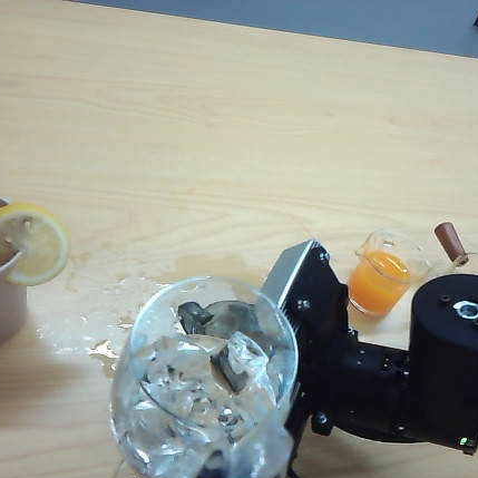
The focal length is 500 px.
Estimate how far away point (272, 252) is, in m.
0.489
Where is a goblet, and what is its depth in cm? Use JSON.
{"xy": [206, 380], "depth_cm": 19.7}
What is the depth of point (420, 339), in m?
0.270
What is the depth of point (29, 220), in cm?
31.5
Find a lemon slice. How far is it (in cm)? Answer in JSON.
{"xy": [23, 244], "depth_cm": 31.4}
